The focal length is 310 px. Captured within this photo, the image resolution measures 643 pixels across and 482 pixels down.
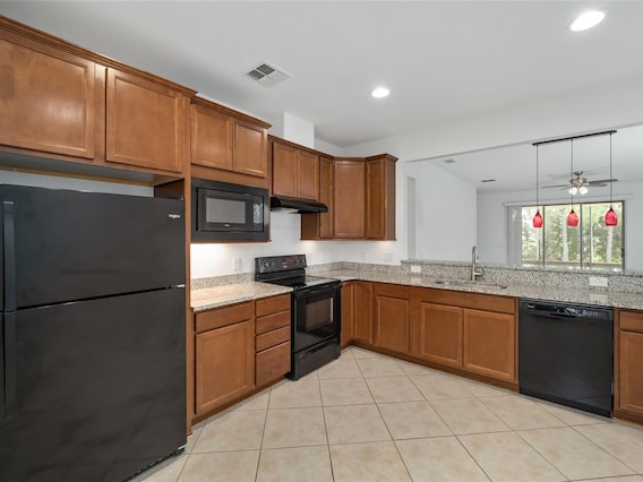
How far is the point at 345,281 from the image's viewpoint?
12.2 ft

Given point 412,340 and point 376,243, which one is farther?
point 376,243

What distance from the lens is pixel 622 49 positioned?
2204 mm

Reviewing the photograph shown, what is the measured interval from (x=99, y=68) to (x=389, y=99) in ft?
7.82

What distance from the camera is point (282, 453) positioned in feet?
6.74

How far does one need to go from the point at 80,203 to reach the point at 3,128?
476 millimetres

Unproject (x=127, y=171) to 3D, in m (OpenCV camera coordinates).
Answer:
(-1.29, -0.47, 2.09)

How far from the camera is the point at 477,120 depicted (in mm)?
3477

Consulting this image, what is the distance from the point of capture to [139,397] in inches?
72.7

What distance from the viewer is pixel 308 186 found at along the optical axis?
3651mm

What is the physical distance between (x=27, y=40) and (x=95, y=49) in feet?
2.54

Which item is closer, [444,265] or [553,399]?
[553,399]

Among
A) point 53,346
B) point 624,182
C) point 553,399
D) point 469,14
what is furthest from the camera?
point 624,182

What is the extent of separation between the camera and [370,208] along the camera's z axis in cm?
406

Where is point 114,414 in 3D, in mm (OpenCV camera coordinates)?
(-1146, 967, 1742)

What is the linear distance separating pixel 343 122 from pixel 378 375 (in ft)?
9.49

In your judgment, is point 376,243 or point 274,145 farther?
point 376,243

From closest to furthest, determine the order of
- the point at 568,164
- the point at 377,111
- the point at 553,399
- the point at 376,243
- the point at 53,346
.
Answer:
the point at 53,346
the point at 553,399
the point at 377,111
the point at 376,243
the point at 568,164

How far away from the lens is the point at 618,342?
2275mm

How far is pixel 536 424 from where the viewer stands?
2307 mm

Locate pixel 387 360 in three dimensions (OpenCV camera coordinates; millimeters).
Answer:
(776, 1390, 3568)

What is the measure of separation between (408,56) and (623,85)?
80.9 inches

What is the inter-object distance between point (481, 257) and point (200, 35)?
8.50 meters
